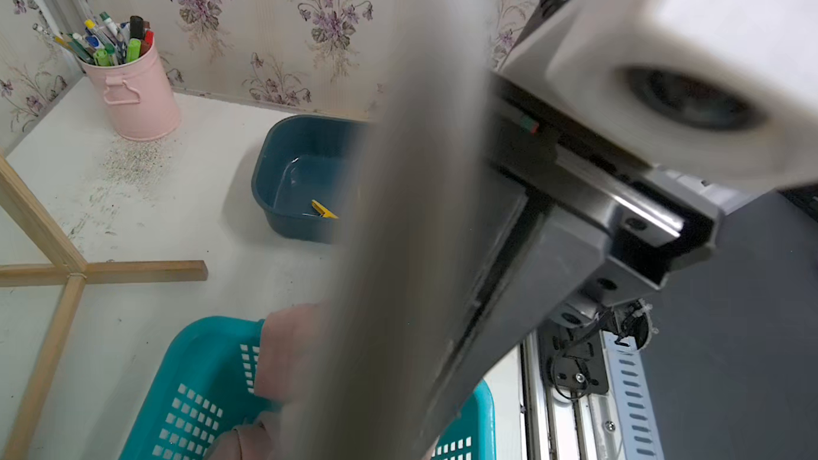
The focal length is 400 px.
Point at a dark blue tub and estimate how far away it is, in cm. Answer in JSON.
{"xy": [310, 143], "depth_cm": 56.8}
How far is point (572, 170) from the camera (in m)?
0.111
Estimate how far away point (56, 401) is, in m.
0.384
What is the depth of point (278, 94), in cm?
71.4
